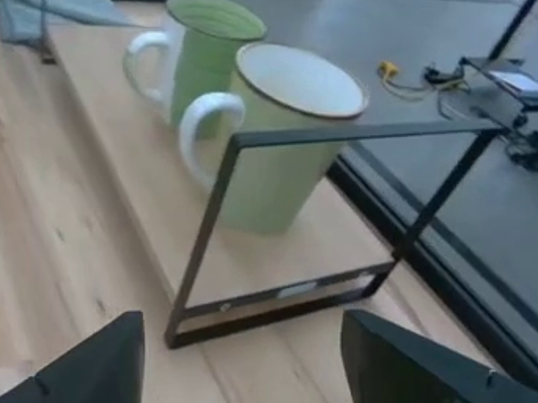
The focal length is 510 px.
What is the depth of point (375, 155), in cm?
238.1
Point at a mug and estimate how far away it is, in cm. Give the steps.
Pixel: (219, 33)
Edges: (148, 99), (233, 2)
Span in the image = sqrt((233 - 148)^2 + (99 - 2)^2) = 129 px
True span: about 11.6 cm
Depth = focal length * true span / span in the image = 510 * 11.6 / 129 = 45.9 cm
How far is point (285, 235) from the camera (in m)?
0.413
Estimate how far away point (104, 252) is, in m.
0.417
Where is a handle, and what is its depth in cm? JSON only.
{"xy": [216, 103], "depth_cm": 33.0}
